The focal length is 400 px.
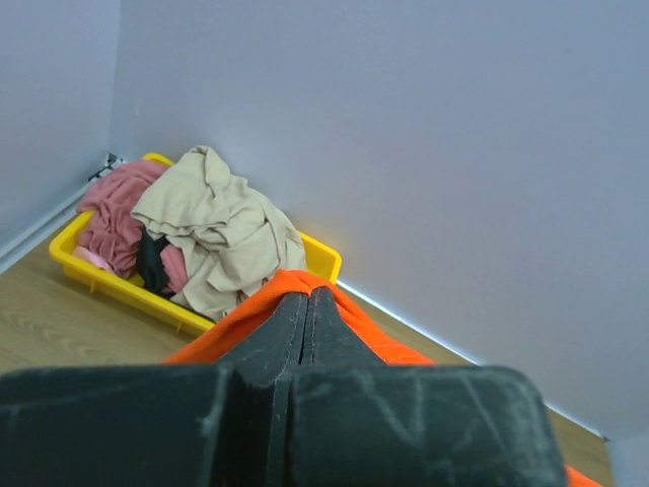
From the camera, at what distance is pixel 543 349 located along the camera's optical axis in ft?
2.413

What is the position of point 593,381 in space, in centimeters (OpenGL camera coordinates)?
(51.2, -25.5, -75.4)

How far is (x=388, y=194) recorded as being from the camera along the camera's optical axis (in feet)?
2.018

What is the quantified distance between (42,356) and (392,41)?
1.850ft

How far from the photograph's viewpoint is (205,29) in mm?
530

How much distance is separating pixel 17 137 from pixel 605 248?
2.642 ft

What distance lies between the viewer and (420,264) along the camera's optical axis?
0.686 m

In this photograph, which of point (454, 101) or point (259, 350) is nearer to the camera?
point (259, 350)

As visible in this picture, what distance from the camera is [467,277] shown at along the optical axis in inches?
26.57

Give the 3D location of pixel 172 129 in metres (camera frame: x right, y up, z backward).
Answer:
(-0.253, 0.196, -0.647)

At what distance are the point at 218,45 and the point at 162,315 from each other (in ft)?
1.229

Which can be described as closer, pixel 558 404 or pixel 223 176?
pixel 223 176

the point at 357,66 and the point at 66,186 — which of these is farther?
the point at 66,186

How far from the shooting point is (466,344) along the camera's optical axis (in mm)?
782

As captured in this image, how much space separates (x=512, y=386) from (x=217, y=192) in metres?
0.582

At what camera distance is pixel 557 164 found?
0.516 meters

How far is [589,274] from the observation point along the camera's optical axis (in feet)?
1.990
